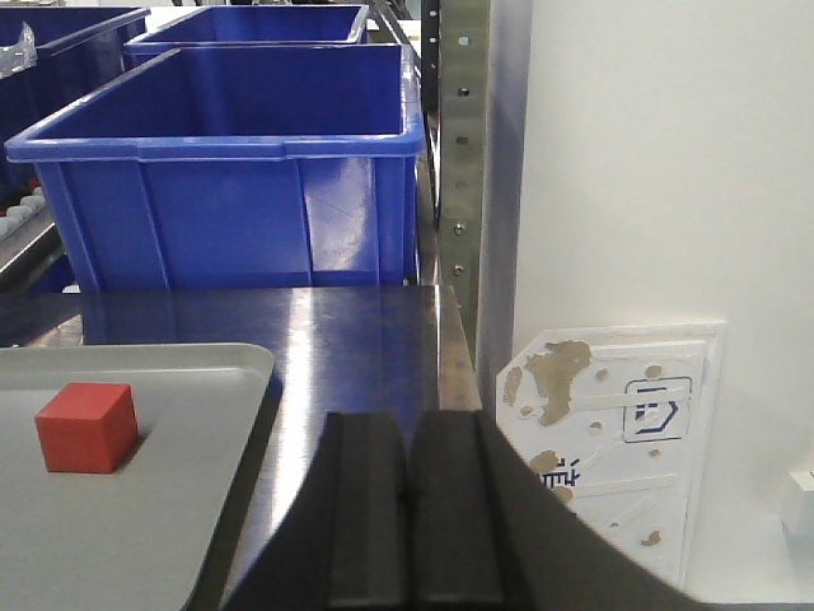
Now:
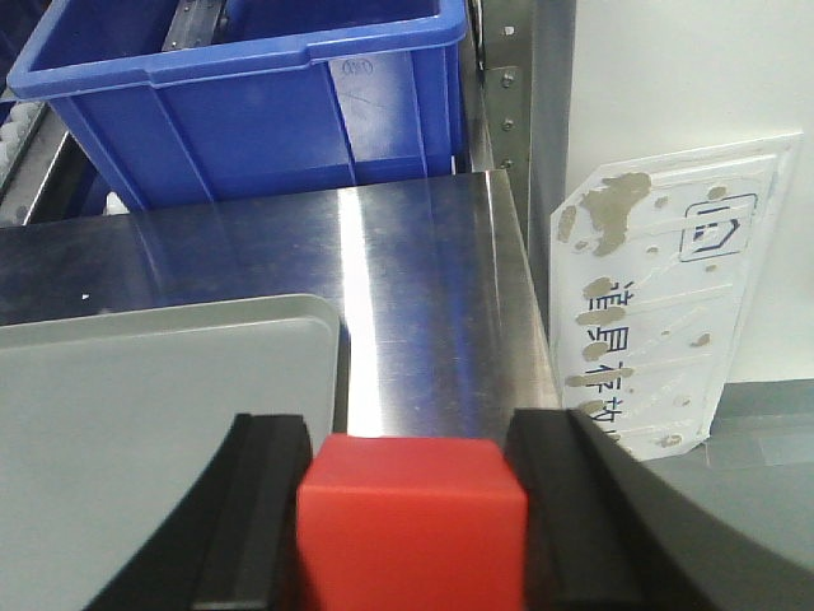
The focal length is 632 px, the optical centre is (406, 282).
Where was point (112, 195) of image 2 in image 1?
[71, 285]
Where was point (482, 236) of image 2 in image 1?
[425, 325]
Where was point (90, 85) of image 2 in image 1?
[82, 154]
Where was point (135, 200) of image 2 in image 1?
[93, 284]
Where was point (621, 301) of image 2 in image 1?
[568, 480]
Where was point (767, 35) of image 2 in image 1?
[685, 226]
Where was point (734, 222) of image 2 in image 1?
[673, 404]
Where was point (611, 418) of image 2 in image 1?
out of view
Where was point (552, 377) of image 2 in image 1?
hidden
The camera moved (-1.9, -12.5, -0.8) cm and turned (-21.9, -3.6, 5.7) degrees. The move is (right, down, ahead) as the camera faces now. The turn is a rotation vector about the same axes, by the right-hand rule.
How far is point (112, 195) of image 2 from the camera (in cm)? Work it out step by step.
Match in image 1: (71, 285)
Lens distortion: small
Without the rotation = (71, 285) rotated by (21.9, 3.6, -5.7) degrees = (91, 70)
Parallax in y = 70 − 195 = -125 px
Pixels from centre = 70 − 282 = -212 px
Depth = (focal length × move down − pixels from centre × move ahead) ÷ parallax = (632 × (-12.5) − (-212) × (-0.8)) ÷ (-125) = (-7900 − 169.6) ÷ (-125) = -8069.6 ÷ (-125) = 64.6 cm
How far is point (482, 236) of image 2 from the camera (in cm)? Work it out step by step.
Match in image 1: (425, 325)
Lens distortion: small
Without the rotation = (425, 325) rotated by (21.9, 3.6, -5.7) degrees = (459, 72)
Parallax in y = 72 − 236 = -164 px
Pixels from centre = 72 − 282 = -210 px
Depth = (focal length × move down − pixels from centre × move ahead) ÷ parallax = (632 × (-12.5) − (-210) × (-0.8)) ÷ (-164) = (-7900 − 168) ÷ (-164) = -8068 ÷ (-164) = 49.2 cm
